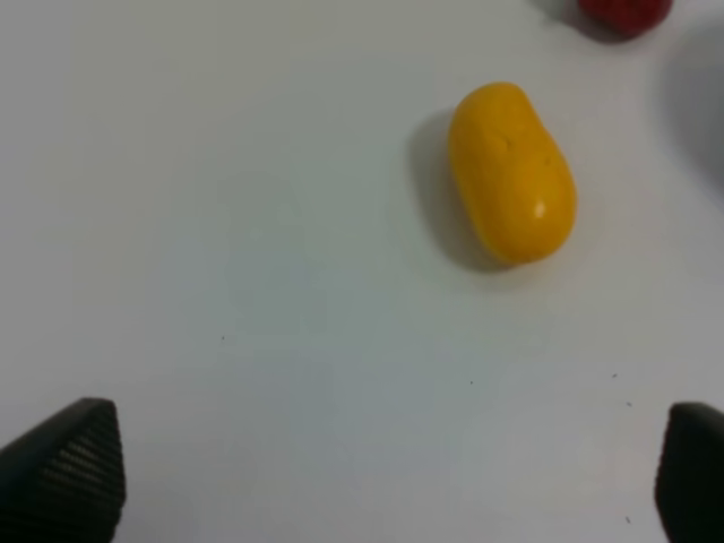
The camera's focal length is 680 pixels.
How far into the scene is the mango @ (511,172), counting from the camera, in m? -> 0.36 metres.
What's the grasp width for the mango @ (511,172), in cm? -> 6 centimetres.
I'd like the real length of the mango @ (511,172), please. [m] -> 0.10 metres.
